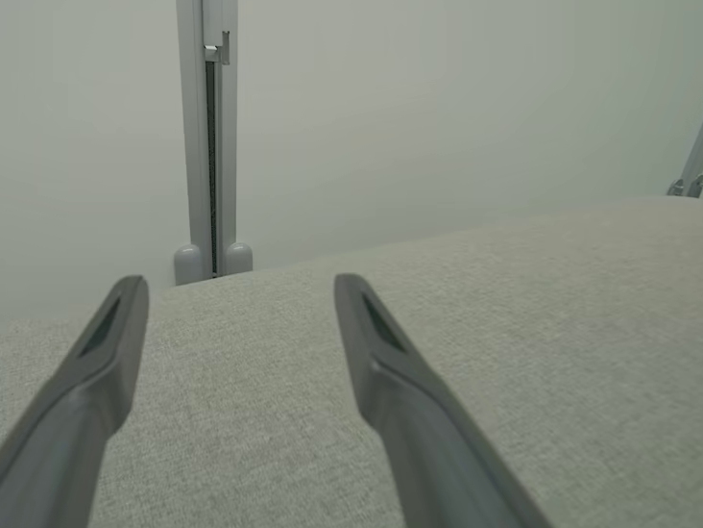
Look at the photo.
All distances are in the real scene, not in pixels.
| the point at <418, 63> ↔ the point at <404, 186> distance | 0.175 meters |
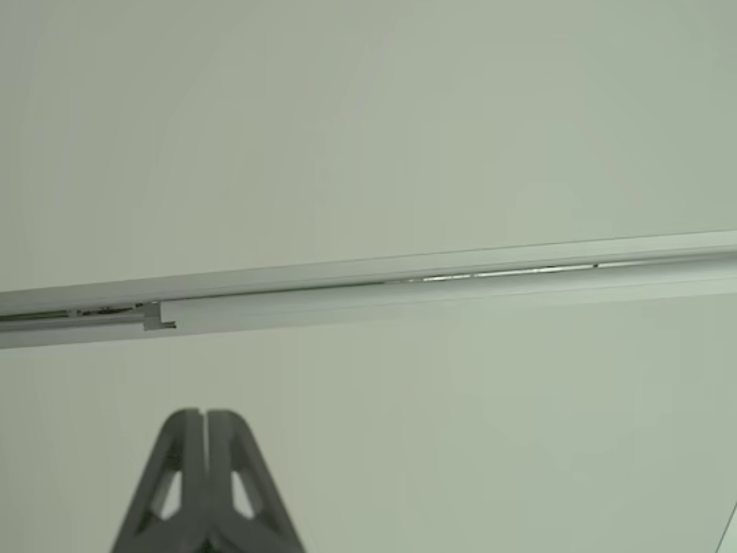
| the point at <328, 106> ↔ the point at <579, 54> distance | 0.249 meters |
